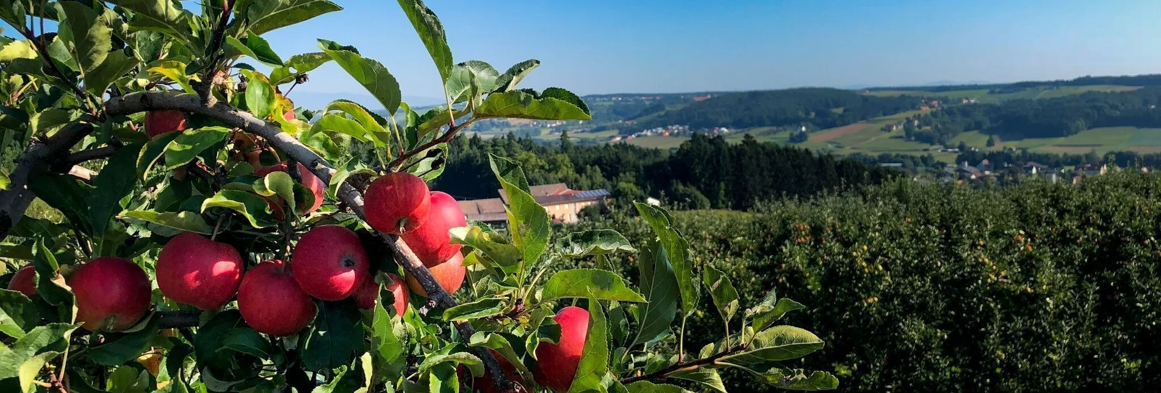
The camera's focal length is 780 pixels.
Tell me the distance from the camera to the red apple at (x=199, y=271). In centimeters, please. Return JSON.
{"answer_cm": 67.9}
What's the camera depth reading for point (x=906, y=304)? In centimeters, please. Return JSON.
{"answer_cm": 95.3}
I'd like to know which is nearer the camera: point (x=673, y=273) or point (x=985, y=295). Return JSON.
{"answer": "point (x=673, y=273)"}
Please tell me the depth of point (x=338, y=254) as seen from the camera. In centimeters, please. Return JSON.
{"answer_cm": 67.8}
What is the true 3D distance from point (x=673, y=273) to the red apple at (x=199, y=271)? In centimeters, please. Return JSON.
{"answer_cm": 41.4}
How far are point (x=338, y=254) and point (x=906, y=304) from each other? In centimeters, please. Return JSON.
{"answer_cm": 67.3}
